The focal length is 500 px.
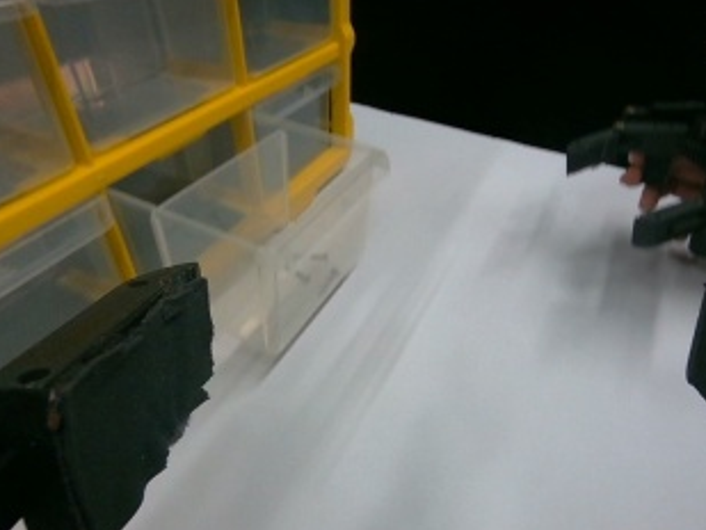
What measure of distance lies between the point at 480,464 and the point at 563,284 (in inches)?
6.68

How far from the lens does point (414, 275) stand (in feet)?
1.224

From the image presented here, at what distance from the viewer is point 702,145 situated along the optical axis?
310 mm

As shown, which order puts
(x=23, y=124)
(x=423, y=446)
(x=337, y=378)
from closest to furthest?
(x=23, y=124)
(x=423, y=446)
(x=337, y=378)

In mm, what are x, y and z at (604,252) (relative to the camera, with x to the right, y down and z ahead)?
(210, -11, 395)

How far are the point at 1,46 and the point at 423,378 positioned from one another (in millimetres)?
255

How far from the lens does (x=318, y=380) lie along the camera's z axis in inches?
11.84

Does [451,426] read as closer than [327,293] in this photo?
Yes

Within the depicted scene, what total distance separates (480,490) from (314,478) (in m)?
0.086

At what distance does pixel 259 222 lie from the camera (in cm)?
34.7

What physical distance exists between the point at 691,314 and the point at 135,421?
0.392 meters

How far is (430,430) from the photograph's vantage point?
0.275 metres

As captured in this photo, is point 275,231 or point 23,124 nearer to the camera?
point 23,124

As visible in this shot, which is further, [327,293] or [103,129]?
[327,293]

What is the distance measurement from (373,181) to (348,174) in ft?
0.058

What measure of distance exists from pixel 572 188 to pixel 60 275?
423 millimetres

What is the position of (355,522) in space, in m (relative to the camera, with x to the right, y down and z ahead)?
(0.002, 0.124, 0.238)

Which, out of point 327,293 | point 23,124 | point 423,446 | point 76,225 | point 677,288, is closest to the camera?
point 23,124

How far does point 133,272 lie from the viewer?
29.5 cm

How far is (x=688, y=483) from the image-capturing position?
251 mm

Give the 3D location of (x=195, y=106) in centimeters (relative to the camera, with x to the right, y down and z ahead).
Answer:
(-9.2, -9.4, 30.4)

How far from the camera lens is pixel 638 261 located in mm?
386

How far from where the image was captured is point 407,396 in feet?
0.960
